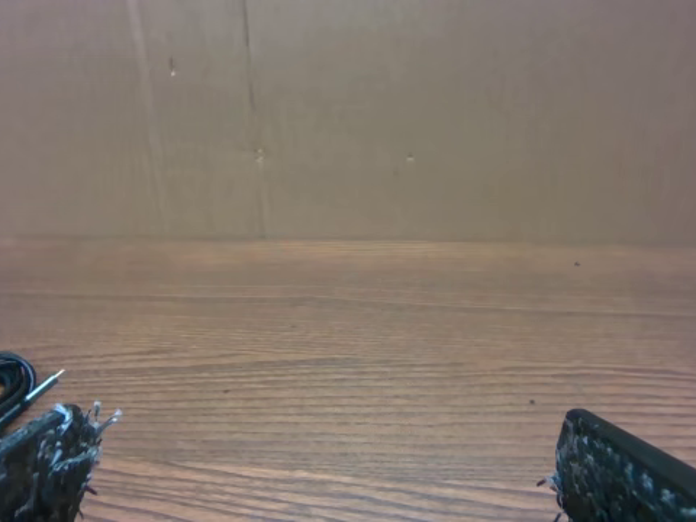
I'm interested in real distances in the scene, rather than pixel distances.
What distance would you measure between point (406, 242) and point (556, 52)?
27.9 cm

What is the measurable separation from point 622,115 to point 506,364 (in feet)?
1.162

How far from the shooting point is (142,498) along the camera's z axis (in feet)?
0.944

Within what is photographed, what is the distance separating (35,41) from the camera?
0.566 metres

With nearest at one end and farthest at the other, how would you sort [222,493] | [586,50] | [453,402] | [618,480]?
[618,480] < [222,493] < [453,402] < [586,50]

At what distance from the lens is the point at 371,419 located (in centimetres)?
34.5

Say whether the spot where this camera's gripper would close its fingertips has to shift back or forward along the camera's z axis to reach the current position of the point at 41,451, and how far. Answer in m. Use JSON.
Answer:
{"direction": "back", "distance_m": 0.019}

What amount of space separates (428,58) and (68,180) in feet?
1.665

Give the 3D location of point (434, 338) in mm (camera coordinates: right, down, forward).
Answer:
(79, 71, 435)

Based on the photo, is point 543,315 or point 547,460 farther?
point 543,315

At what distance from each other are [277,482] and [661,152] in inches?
22.34

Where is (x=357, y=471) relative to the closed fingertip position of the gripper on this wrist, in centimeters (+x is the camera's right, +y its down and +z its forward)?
(1.0, 10.2, 21.0)

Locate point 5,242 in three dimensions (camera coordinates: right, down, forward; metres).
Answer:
(-0.500, -0.026, 0.663)

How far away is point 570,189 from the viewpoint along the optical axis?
595mm

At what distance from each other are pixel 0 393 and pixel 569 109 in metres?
0.631

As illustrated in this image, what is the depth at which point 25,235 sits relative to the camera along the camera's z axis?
681mm

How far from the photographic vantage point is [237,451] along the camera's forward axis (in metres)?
0.320

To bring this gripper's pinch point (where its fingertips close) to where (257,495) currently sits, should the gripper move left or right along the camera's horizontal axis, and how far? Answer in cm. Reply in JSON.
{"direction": "left", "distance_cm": 5.3}

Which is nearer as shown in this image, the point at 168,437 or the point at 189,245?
the point at 168,437

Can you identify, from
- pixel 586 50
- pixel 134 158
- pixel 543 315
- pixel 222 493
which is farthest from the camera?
pixel 134 158

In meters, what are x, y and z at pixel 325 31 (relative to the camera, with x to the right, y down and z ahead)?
(-0.026, -0.266, 0.541)

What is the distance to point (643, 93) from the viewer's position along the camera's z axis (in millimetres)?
544

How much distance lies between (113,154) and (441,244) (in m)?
0.455

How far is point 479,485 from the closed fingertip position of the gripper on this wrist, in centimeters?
24.2

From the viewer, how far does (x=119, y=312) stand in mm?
484

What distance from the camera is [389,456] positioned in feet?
1.038

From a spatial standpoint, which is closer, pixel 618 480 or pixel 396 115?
pixel 618 480
